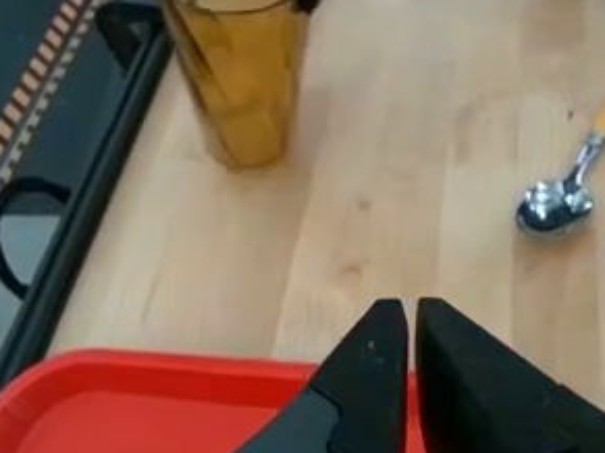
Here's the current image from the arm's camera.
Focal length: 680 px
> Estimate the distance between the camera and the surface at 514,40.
50.6 centimeters.
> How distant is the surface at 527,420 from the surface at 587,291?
34.8 centimeters.
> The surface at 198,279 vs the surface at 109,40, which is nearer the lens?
The surface at 198,279.
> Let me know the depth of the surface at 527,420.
6.5 centimeters.
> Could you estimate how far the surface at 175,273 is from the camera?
47.4 centimeters.
